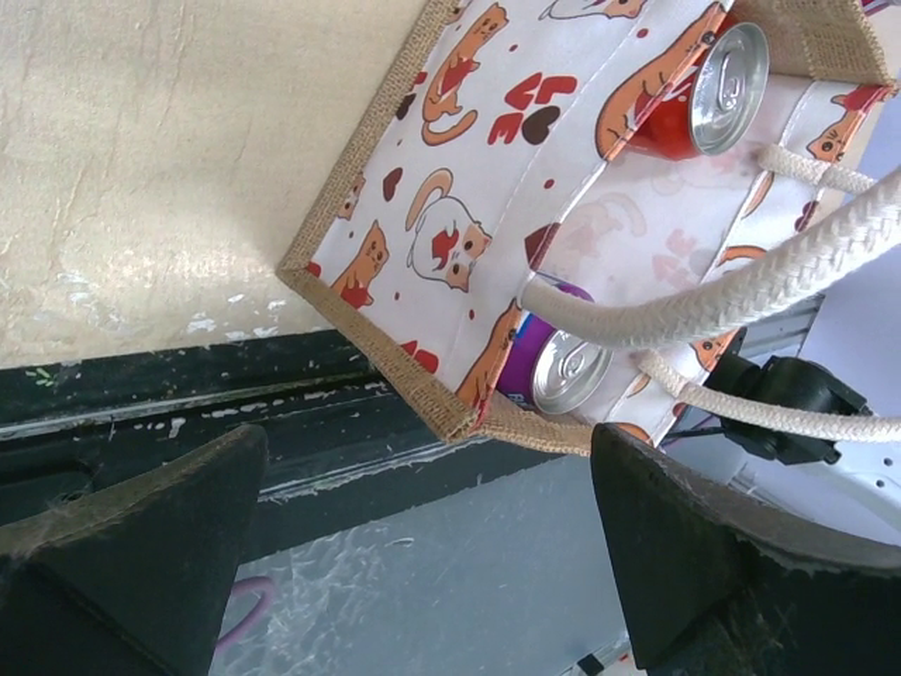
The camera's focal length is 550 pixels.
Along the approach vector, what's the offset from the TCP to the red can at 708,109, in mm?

150

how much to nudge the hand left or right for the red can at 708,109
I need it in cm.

11.8 right

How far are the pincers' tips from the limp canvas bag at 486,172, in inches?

3.9

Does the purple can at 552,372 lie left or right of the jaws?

right

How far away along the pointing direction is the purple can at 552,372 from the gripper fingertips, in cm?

7.7

